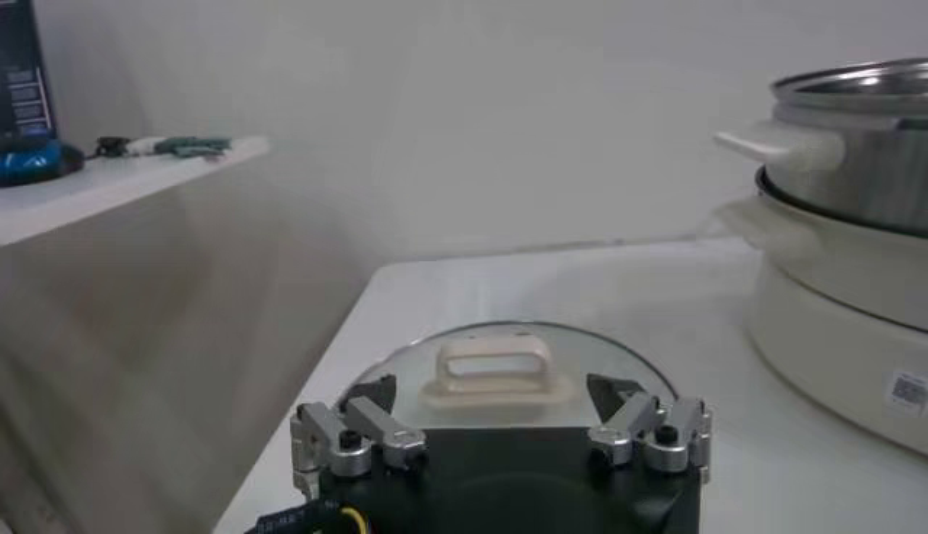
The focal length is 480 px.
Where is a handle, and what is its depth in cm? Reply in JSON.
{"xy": [798, 148], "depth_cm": 28.7}
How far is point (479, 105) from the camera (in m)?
0.627
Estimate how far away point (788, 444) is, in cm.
32.1
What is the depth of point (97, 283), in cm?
77.8
